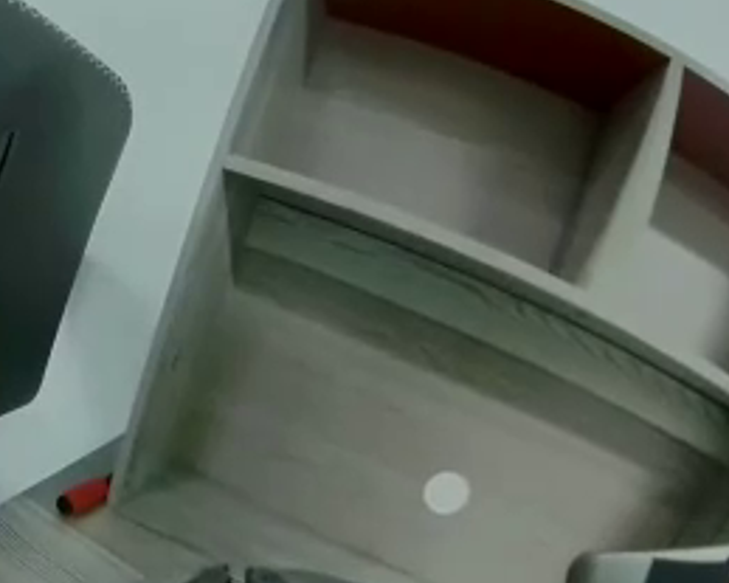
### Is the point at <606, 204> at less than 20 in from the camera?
yes

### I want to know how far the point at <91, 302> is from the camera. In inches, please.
around 17.9 in

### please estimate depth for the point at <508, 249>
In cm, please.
around 43.8 cm

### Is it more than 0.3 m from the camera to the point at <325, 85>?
yes

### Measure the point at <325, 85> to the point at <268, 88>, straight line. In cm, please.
around 10.7 cm

